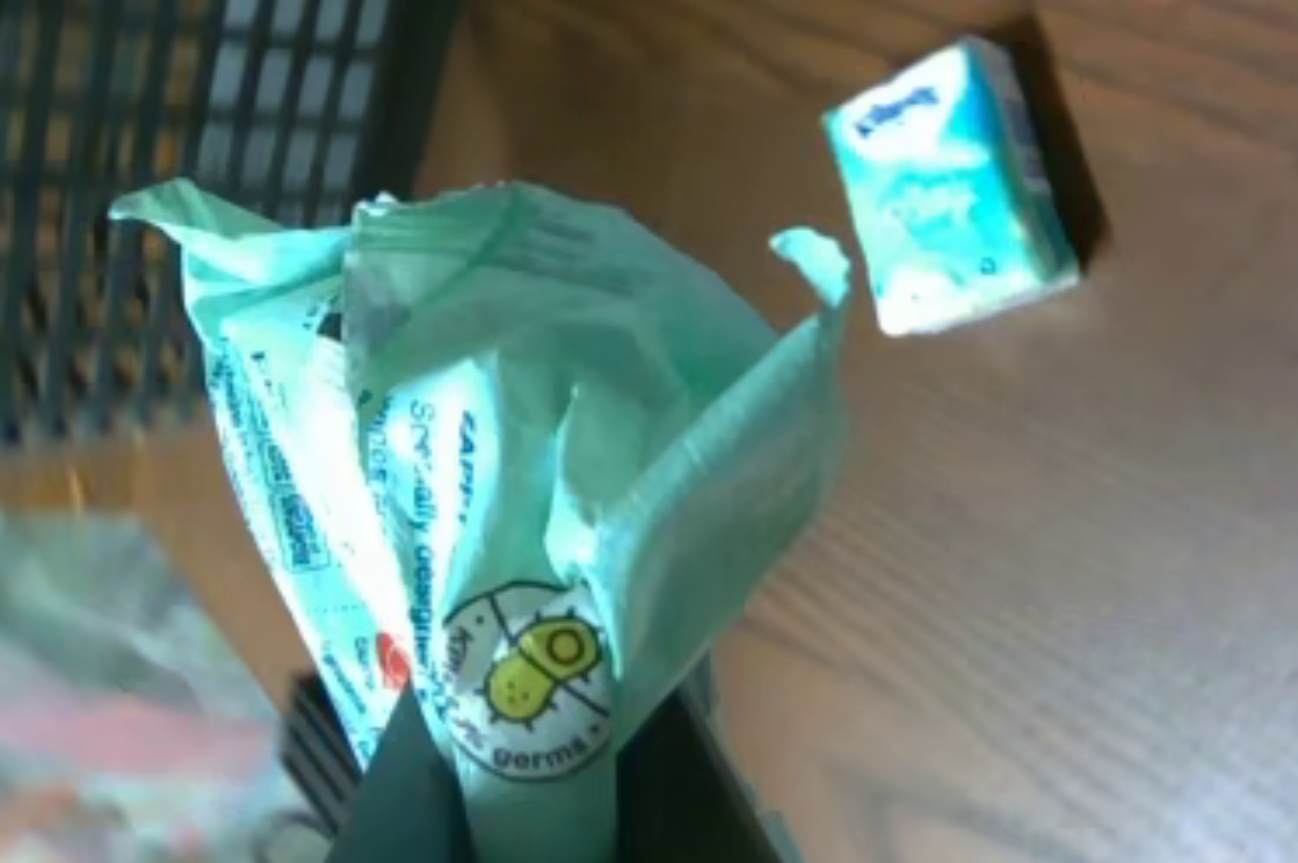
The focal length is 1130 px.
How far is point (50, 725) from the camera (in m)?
1.012
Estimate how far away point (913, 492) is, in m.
0.359
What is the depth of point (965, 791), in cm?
34.4
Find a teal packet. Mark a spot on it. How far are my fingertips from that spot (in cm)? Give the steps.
Where the fingertips would meet: at (510, 751), depth ≈ 9.5 cm
Teal packet: at (958, 231), depth ≈ 31.6 cm
Ahead = object depth - fingertip depth = 31.6 - 9.5 = 22.1 cm
Right of the fingertips ≈ 12.5 cm
Down from the fingertips ≈ -6.4 cm
Total distance = sqrt(ahead^2 + right^2 + down^2) = sqrt(22.1^2 + 12.5^2 + (-6.4)^2) = 26.2 cm
